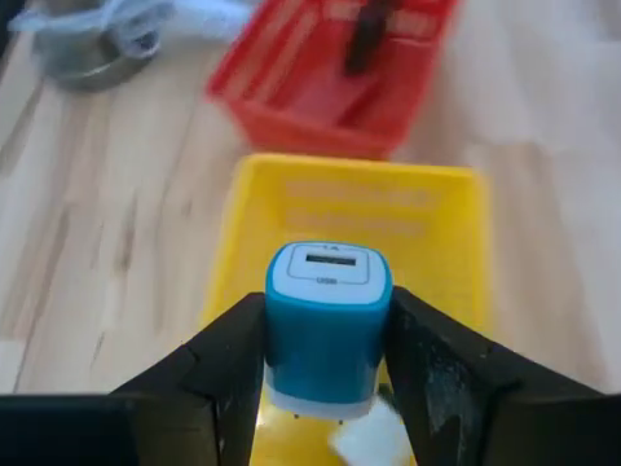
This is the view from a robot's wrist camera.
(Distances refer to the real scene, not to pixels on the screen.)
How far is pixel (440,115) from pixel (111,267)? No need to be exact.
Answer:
23 centimeters
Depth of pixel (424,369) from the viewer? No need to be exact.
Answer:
8 centimeters
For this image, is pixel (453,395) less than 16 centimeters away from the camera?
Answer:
Yes
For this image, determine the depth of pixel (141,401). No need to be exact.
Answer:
3 centimeters
